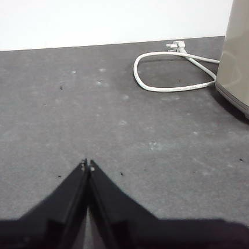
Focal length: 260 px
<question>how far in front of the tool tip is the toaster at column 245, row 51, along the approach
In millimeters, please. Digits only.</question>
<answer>253</answer>
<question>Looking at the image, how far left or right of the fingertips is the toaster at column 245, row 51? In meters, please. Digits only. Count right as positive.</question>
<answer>+0.21</answer>
